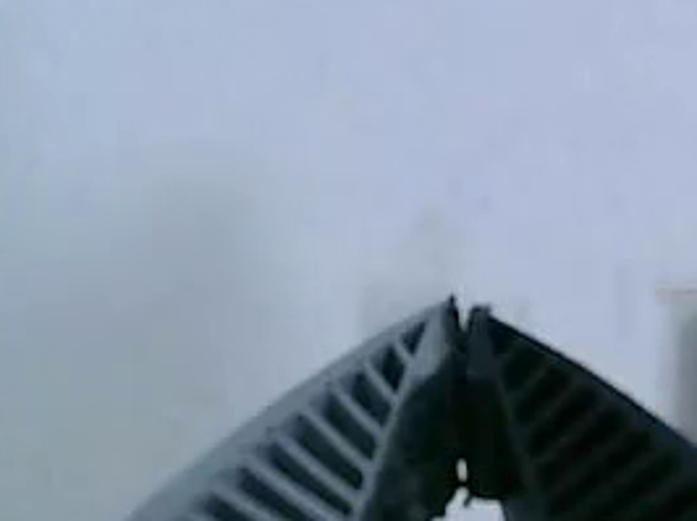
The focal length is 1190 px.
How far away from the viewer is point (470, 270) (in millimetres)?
180

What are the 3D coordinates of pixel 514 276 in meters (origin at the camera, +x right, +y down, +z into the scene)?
(0.025, 0.003, 0.179)

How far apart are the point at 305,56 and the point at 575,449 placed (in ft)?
0.33

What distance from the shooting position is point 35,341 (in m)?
0.19

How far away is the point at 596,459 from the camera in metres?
0.11

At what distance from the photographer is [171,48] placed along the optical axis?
0.20 meters

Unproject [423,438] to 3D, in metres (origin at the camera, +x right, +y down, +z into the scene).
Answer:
(0.007, 0.017, 0.117)

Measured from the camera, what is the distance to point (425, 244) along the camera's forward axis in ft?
0.60

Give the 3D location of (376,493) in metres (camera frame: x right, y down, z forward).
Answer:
(0.003, 0.020, 0.105)

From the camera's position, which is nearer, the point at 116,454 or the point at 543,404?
the point at 543,404

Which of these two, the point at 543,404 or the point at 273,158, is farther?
the point at 273,158

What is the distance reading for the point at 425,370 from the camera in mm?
119

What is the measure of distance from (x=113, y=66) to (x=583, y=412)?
0.369 feet

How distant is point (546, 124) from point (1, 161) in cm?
8.6

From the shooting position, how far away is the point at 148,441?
0.603ft

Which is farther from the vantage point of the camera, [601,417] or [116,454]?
[116,454]

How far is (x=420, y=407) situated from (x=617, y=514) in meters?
0.02

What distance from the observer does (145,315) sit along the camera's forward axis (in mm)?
187

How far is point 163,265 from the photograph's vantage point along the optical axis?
0.19 m

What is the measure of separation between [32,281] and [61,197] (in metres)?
0.01

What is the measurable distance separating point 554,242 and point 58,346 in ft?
0.25
